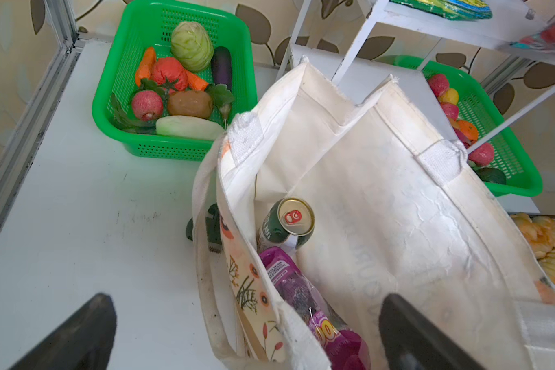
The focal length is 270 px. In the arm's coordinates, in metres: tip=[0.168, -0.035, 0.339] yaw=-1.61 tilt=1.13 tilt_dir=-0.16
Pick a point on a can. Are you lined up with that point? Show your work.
Can: at (288, 222)
Spot straight below the gripper: (181, 361)
Gap right in the picture ~ 0.114 m
Gap up in the picture ~ 0.140 m
Picture right, in the arm's axes = (cos(yaw), sin(yaw)) = (cos(-1.61), sin(-1.61)) = (-0.039, -0.999)
Picture up, in the arm's axes = (-sin(yaw), cos(yaw)) = (0.999, -0.039)
Move = gap right * picture right + gap up * picture up = 0.114 * (-0.039, -0.999) + 0.140 * (0.999, -0.039) = (0.135, -0.119) m
Target = tip + move = (0.168, -0.035) + (0.135, -0.119) = (0.303, -0.154) m
Distance to move = sqrt(0.135**2 + (-0.119)**2) = 0.180 m
Lined up (within 0.02 m)? 0.180 >= 0.02, so no
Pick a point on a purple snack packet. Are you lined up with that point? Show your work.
Purple snack packet: at (345, 347)
Spot straight below the gripper: (181, 361)
Gap right in the picture ~ 0.136 m
Gap up in the picture ~ 0.003 m
Picture right, in the arm's axes = (cos(yaw), sin(yaw)) = (cos(-1.61), sin(-1.61)) = (-0.039, -0.999)
Picture up, in the arm's axes = (-sin(yaw), cos(yaw)) = (0.999, -0.039)
Move = gap right * picture right + gap up * picture up = 0.136 * (-0.039, -0.999) + 0.003 * (0.999, -0.039) = (-0.002, -0.136) m
Target = tip + move = (0.168, -0.035) + (-0.002, -0.136) = (0.166, -0.171) m
Distance to move = sqrt((-0.002)**2 + (-0.136)**2) = 0.136 m
Lined up (within 0.02 m)? 0.136 >= 0.02, so no
